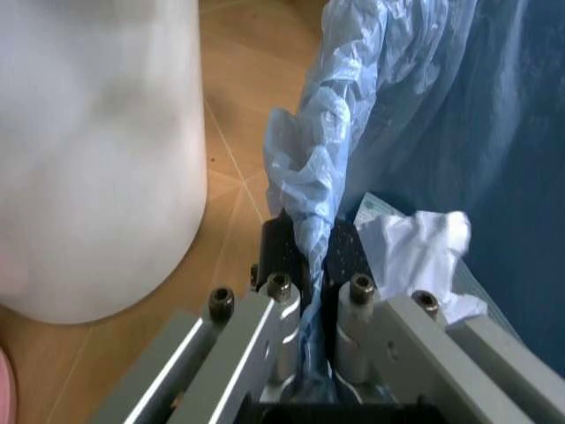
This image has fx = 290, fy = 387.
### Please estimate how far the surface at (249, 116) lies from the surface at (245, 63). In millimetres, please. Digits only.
127

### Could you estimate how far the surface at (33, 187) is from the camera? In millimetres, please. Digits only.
218

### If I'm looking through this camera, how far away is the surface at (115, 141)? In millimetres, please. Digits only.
239

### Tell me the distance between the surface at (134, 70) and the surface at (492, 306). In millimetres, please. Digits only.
309

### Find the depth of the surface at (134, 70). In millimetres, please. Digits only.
221

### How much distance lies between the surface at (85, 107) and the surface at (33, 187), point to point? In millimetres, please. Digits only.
66

